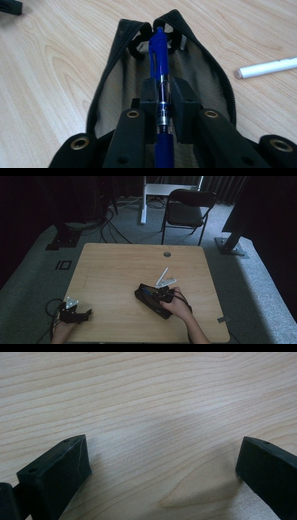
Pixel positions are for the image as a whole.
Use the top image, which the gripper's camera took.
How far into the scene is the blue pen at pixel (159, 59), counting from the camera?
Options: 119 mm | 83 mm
119 mm
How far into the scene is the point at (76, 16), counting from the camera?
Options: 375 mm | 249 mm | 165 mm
249 mm
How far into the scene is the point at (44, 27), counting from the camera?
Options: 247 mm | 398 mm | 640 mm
247 mm
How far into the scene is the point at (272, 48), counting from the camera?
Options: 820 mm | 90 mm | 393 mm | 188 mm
188 mm
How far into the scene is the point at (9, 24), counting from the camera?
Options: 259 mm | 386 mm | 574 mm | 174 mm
259 mm
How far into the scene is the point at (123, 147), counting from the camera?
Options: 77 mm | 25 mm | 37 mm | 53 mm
53 mm
